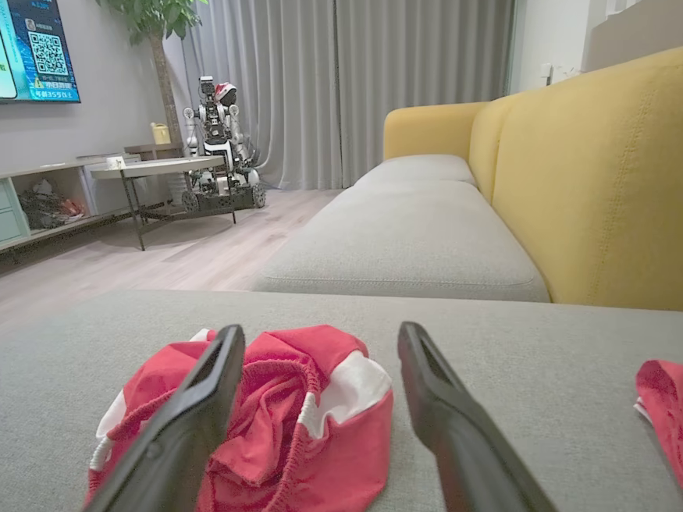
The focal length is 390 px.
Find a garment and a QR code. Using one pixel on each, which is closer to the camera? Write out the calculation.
Garment: pixel (295, 478), depth ≈ 22.9 cm
QR code: pixel (45, 43), depth ≈ 239.1 cm
Compare the depths: 22.9 < 239.1
Closer: garment
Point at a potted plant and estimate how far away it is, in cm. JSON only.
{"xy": [156, 10], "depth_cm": 309.3}
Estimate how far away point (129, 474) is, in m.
0.065
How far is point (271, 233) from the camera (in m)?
2.454
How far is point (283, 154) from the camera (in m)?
4.031
